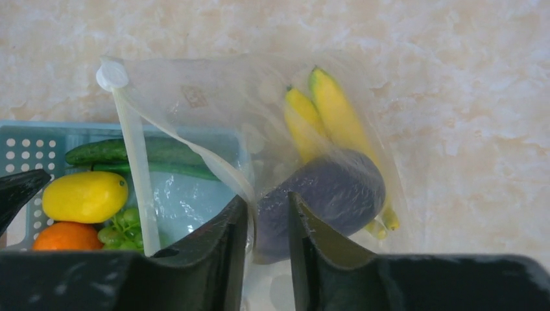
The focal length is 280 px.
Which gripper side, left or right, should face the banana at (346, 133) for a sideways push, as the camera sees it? Right
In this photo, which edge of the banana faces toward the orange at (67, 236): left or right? Left
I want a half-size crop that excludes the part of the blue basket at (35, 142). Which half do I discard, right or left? Left
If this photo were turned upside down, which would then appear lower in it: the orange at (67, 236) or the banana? The banana
